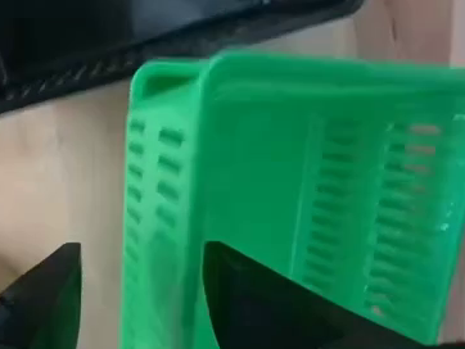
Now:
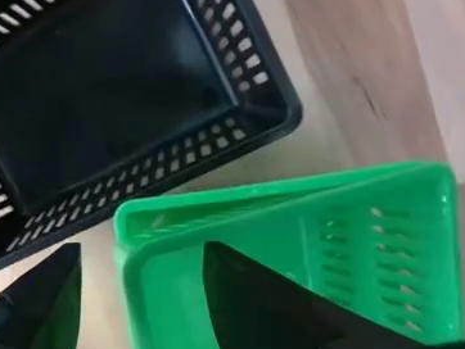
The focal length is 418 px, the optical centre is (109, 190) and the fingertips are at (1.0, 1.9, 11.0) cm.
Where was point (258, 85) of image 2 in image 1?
out of view
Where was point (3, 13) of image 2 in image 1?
out of view
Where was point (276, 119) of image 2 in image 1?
[330, 0]
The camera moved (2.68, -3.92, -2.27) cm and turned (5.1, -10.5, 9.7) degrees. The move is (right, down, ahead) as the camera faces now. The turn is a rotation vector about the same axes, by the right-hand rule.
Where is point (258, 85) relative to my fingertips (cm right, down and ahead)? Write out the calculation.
Same point in image 1: out of view, so can't triangulate
Depth ≈ 17.4 cm
Right of the camera = (x − centre x) × depth / focal length = (258 − 109) × 17.4 / 418 = 6.2 cm
Down from the camera = (y − centre y) × depth / focal length = (85 − 190) × 17.4 / 418 = -4.4 cm
From the fingertips = (right, down, depth) − fingertips = (6.2, -4.4, 17.4) − (1.0, 1.9, 11.0) = (5.2, -6.3, 6.4) cm
Between the fingers? no
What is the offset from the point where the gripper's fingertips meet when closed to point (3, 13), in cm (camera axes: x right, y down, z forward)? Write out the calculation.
Same point in image 1: out of view, so can't triangulate
Depth ≈ 19.9 cm
Right of the camera = (x − centre x) × depth / focal length = (3 − 109) × 19.9 / 418 = -5.0 cm
Down from the camera = (y − centre y) × depth / focal length = (13 − 190) × 19.9 / 418 = -8.4 cm
From the fingertips = (right, down, depth) − fingertips = (-5.0, -8.4, 19.9) − (1.0, 1.9, 11.0) = (-6.0, -10.3, 8.9) cm
Between the fingers? no
